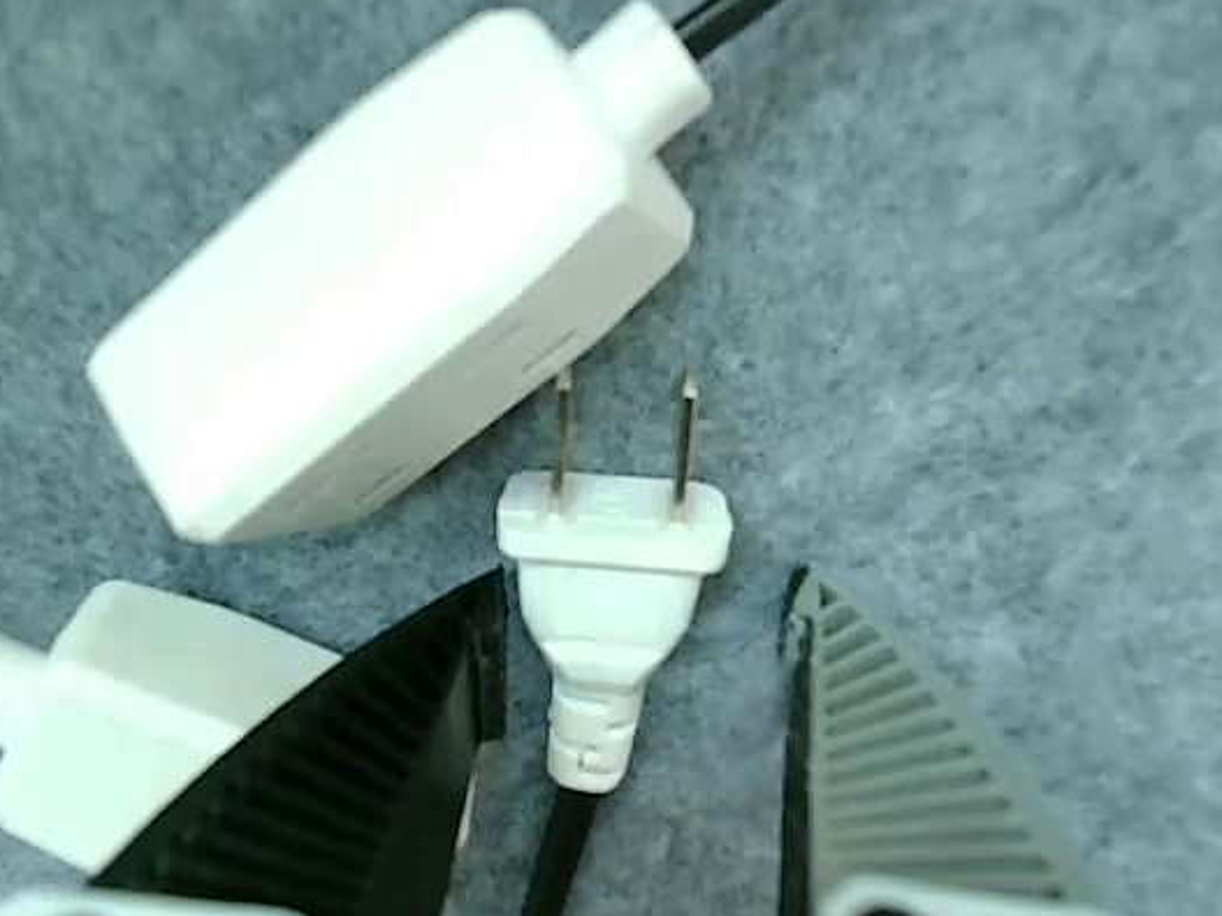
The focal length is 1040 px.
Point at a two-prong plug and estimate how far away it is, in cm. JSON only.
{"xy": [615, 564], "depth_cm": 12.7}
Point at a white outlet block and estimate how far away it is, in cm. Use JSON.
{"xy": [395, 270], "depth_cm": 10.3}
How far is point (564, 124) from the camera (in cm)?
9.8
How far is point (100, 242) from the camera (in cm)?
13.8
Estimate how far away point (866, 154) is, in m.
0.119
